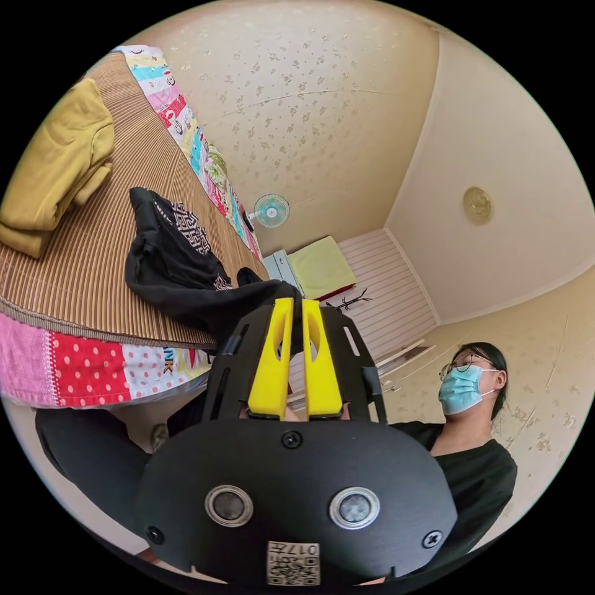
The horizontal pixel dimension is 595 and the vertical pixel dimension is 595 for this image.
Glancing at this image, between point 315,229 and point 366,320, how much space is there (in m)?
1.883

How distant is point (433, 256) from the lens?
254.3 cm

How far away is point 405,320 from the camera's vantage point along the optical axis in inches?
120.15

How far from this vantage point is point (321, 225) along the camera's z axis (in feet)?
9.290

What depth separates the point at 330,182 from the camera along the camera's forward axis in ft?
6.705

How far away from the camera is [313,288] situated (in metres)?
2.965

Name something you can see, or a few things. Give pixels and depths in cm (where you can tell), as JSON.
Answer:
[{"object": "bed", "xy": [93, 279]}, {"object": "black shirt", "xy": [180, 267], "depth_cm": 38.2}]

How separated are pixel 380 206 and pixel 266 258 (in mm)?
2351

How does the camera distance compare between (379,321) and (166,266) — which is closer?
(166,266)

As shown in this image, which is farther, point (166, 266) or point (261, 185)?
point (261, 185)

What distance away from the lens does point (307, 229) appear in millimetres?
2801

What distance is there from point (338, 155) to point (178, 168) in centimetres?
196.2

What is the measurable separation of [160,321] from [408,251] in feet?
13.089

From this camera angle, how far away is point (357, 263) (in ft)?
11.052

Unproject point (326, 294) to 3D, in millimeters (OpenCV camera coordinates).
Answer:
(435, -168, 2935)

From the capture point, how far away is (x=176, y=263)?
370 millimetres

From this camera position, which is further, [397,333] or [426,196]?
[397,333]

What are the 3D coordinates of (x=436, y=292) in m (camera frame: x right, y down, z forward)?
(2.658, -0.221, 2.829)
